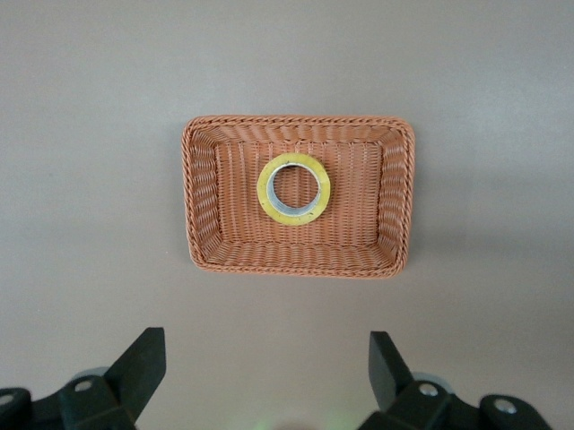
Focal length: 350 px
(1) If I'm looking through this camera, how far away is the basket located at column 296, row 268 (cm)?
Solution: 55.4cm
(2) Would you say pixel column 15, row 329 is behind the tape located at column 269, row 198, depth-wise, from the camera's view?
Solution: Yep
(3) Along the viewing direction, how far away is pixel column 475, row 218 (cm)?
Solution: 57.1cm
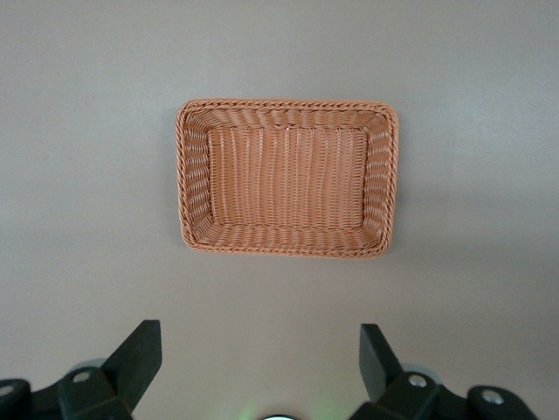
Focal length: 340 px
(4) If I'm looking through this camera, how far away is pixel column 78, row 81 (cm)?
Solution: 58.3cm
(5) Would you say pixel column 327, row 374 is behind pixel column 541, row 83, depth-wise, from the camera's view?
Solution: Yep
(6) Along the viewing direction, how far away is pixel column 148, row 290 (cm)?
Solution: 64.5cm
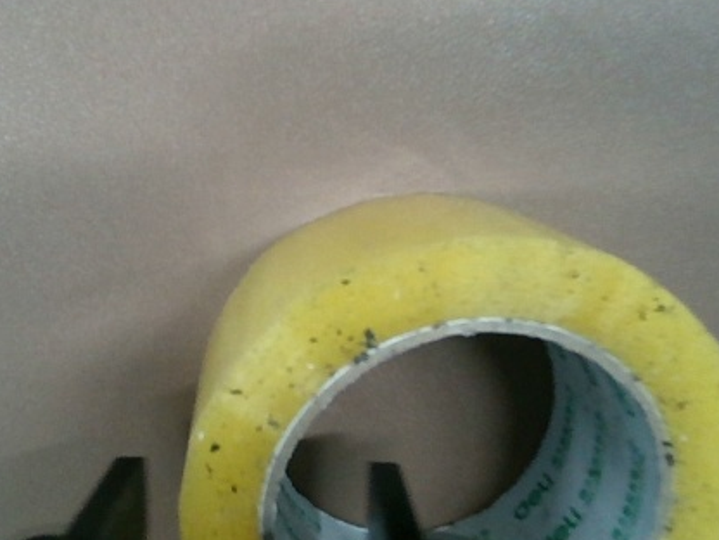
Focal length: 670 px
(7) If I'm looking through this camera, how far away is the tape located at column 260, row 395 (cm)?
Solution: 11.3cm
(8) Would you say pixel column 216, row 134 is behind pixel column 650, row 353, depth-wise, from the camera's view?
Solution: Yep
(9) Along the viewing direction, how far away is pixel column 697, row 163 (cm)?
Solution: 16.6cm
